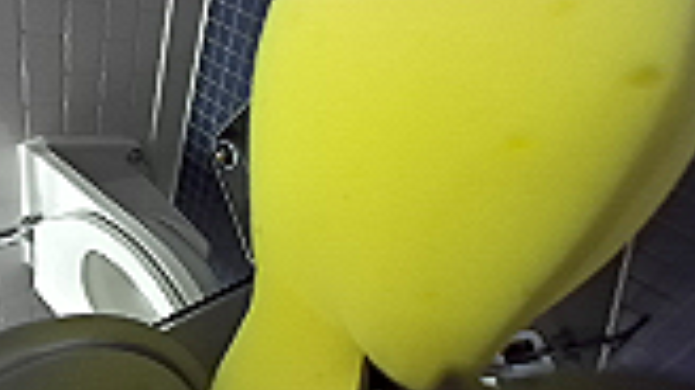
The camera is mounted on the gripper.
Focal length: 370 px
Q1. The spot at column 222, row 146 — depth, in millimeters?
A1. 681 mm

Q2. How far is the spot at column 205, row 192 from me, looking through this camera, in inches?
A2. 47.0 in

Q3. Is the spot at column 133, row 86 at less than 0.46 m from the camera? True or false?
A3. false

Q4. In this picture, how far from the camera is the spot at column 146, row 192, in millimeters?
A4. 1009 mm

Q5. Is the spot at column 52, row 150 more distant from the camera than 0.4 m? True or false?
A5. true

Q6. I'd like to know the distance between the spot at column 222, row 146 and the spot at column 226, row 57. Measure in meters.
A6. 0.458 m

